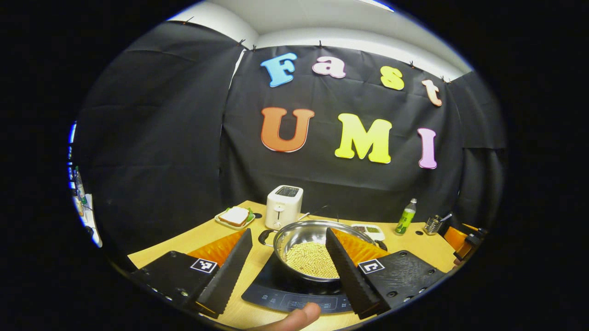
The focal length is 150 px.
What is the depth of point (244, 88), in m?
0.801
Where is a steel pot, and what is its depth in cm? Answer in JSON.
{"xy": [303, 231], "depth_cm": 38.6}
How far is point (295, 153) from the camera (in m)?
0.811
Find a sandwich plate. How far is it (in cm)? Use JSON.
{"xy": [250, 215], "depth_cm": 56.6}
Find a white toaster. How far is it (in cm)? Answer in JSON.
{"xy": [285, 196], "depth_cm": 53.6}
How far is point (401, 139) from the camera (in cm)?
66.0
